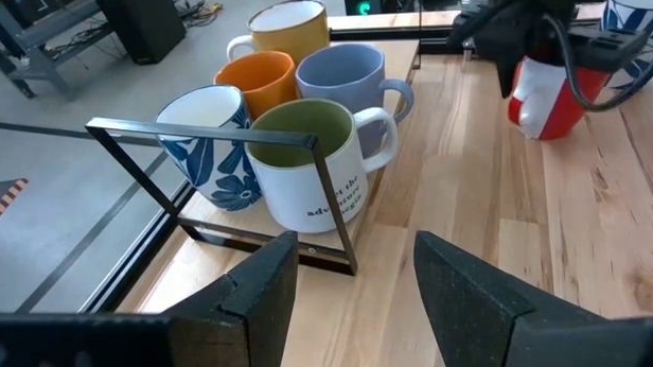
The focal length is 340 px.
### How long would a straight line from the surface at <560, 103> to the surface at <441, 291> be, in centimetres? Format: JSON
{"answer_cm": 37.0}

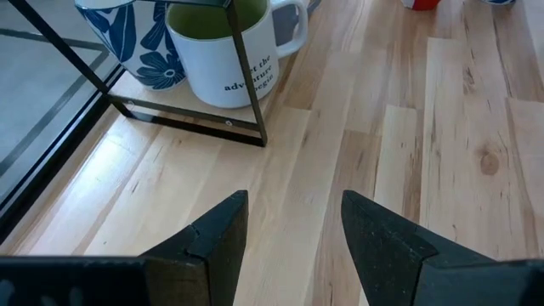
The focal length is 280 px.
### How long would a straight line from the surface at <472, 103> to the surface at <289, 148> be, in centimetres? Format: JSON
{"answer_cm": 22.8}

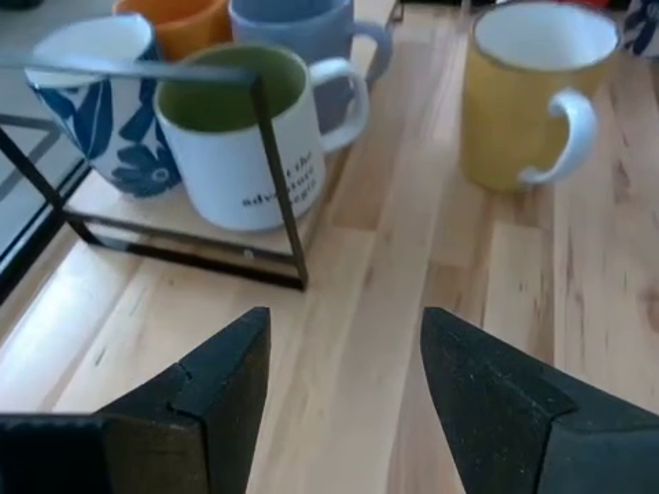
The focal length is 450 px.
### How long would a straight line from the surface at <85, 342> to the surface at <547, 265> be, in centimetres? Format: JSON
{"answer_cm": 34.1}

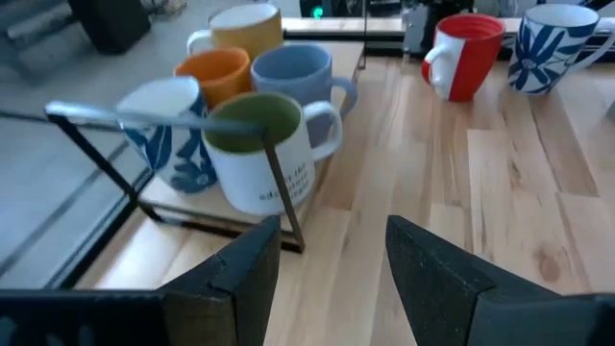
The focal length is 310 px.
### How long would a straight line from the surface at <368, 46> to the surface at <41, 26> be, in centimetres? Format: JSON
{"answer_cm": 386.1}

